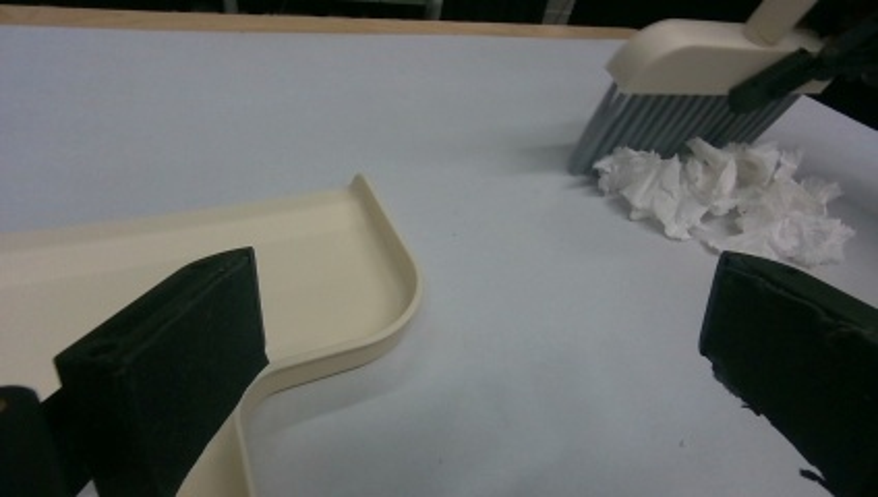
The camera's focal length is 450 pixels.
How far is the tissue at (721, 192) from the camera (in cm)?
29.0
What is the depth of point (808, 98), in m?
0.53
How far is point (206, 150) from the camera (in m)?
0.24
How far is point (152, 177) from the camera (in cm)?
21.8
